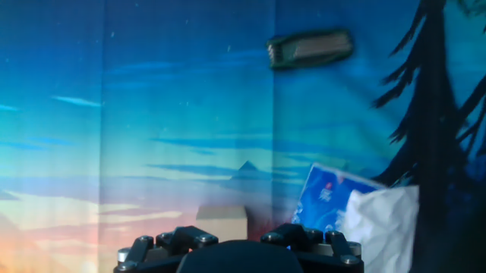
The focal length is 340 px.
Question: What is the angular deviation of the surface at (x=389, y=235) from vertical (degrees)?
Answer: 70°

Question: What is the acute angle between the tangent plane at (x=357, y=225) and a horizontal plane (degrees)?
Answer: 7°

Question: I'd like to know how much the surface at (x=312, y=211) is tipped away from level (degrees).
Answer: 28°

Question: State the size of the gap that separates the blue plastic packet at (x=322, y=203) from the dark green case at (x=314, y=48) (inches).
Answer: 4.8 inches

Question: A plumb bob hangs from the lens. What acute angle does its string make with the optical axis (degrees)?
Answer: 4°

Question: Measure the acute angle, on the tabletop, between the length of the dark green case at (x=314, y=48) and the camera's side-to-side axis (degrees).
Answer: 7°

